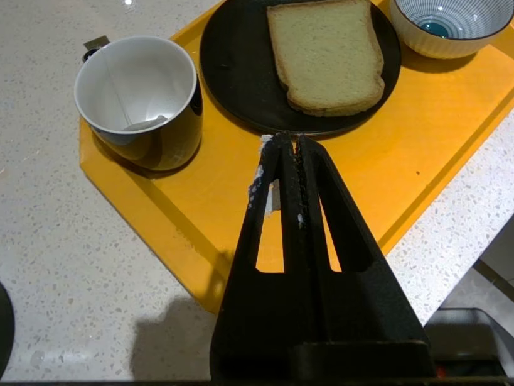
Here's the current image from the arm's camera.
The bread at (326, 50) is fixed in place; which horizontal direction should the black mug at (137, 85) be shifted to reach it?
right
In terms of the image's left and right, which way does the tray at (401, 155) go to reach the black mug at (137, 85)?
left
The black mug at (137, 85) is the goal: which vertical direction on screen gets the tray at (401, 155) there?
up
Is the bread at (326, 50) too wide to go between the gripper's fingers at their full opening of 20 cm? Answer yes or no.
no
